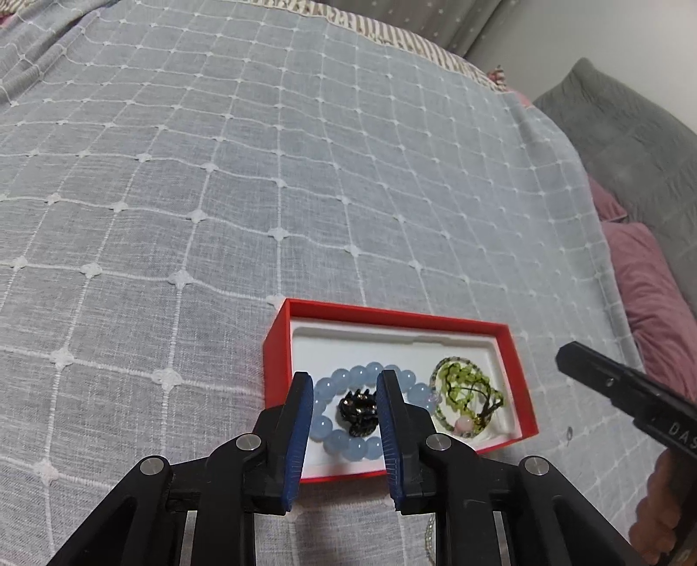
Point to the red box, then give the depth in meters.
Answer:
(519, 375), 0.212 meters

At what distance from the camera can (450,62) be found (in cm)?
65.3

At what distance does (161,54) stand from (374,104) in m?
0.423

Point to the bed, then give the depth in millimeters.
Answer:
(262, 174), 298 millimeters

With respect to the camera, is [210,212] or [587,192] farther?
[587,192]

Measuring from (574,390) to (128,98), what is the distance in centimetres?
71.9

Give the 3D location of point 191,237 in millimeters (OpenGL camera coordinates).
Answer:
(-122, 42, -221)

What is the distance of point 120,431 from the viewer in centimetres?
12.6

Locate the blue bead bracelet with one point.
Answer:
(349, 444)

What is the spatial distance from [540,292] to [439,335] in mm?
308

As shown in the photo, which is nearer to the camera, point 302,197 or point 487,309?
point 302,197

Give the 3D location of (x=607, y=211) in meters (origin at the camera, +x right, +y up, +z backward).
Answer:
(0.834, 0.255, -0.737)

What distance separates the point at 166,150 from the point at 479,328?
33.9 cm

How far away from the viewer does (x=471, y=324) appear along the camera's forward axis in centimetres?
21.6

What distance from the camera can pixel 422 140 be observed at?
0.533 metres

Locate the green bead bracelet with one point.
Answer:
(462, 388)

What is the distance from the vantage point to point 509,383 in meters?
0.216

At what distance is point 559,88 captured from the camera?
1014mm

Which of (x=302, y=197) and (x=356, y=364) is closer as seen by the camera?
(x=356, y=364)

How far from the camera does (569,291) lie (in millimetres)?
467

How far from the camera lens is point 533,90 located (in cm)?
125.6

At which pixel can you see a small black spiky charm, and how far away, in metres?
(358, 409), 0.153 metres
